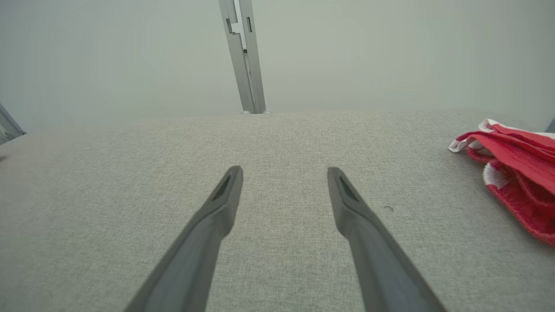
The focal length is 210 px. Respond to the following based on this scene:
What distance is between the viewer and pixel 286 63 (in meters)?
0.602

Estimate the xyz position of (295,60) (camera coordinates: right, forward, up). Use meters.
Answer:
(0.051, 0.595, 0.263)

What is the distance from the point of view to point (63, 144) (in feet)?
1.198

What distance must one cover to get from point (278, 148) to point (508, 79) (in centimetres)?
71.3

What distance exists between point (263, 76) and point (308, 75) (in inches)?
5.11

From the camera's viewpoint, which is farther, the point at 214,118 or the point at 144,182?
the point at 214,118

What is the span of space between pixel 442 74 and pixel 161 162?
0.702 m

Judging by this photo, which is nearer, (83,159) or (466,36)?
(83,159)

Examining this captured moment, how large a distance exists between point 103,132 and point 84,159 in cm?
10.1

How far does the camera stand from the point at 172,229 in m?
0.195

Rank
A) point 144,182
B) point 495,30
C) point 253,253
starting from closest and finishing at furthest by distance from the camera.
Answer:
point 253,253
point 144,182
point 495,30

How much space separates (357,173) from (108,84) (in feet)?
2.749

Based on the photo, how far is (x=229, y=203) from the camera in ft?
0.277

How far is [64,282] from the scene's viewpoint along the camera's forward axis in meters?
0.167

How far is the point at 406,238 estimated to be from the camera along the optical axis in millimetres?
169

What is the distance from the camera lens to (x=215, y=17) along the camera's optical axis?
1.813 ft

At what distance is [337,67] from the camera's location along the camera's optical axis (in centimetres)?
59.2

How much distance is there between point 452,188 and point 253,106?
0.580m

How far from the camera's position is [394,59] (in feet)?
1.849

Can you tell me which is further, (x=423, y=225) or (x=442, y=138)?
(x=442, y=138)

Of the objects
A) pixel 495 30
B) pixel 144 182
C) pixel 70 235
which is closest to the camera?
pixel 70 235

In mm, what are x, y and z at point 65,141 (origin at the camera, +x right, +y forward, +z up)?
(-385, 377, 26)

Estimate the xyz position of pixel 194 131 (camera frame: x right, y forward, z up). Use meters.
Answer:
(-0.133, 0.348, 0.038)
